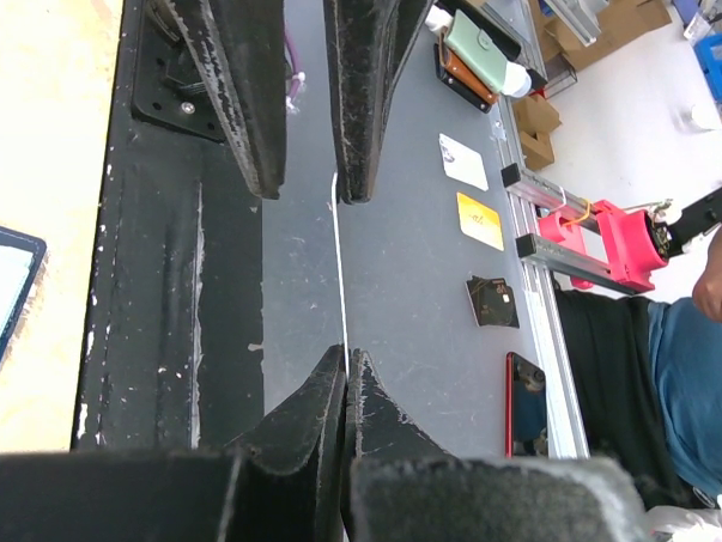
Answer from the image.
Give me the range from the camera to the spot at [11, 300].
252 mm
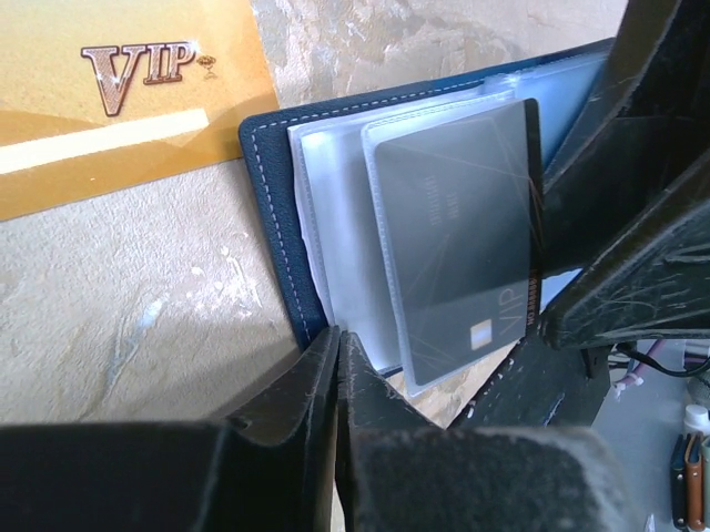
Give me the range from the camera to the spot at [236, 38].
124 mm
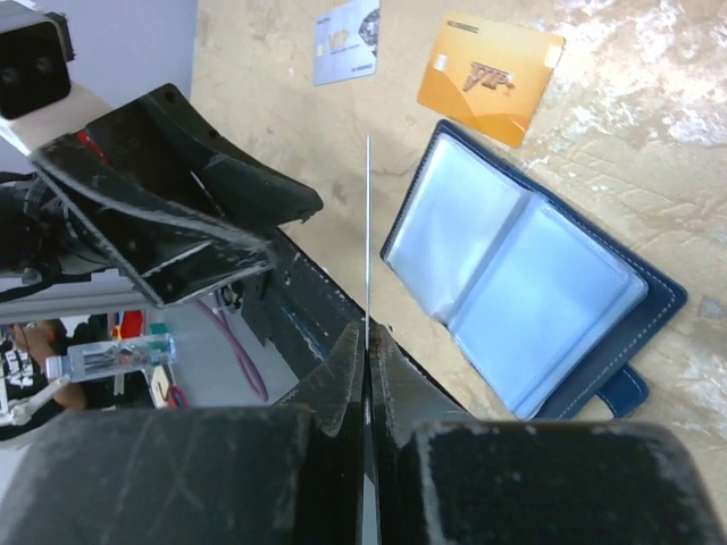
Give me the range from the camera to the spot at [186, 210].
220 mm
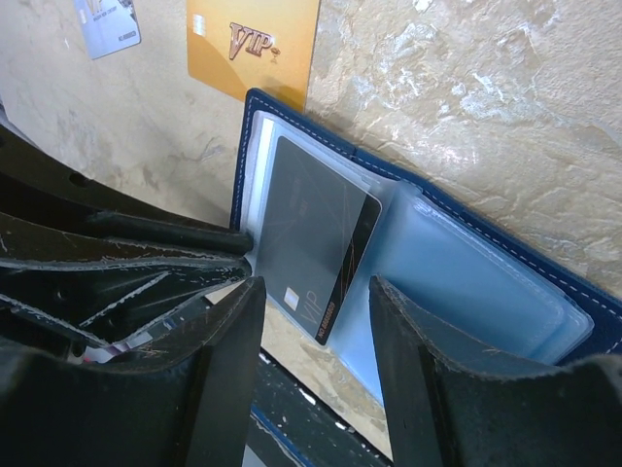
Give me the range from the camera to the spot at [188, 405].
65 mm
